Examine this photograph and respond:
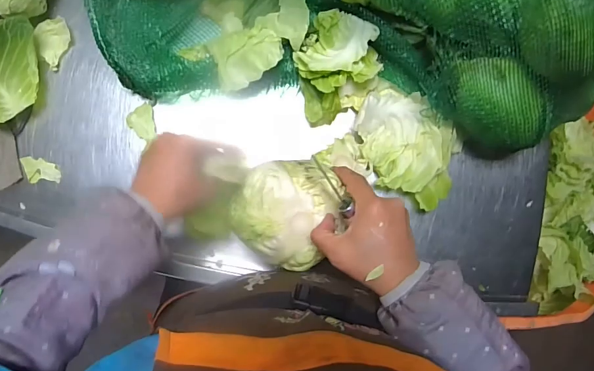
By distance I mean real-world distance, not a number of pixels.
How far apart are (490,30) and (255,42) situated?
0.280 m

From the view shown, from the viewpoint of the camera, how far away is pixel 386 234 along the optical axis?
351mm

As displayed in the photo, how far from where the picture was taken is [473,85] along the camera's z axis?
1.411 ft

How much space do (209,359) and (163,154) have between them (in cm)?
19.1

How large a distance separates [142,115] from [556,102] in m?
0.521

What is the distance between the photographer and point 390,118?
1.674 feet

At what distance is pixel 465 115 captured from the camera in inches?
18.22

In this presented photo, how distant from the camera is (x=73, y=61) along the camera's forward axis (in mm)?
494

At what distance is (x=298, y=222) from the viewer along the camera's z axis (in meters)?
0.387

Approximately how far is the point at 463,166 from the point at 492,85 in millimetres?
143

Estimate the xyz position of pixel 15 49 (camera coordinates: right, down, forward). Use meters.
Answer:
(-0.403, -0.193, 0.456)

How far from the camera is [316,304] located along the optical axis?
334 mm

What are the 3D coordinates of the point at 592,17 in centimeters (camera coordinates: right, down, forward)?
(32.1, -15.6, 31.1)

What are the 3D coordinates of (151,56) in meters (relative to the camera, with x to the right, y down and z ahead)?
(-0.170, -0.153, 0.440)

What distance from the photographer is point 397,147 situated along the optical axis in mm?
505

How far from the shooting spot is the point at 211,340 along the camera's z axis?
25.2cm

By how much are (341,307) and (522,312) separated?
1.098 ft
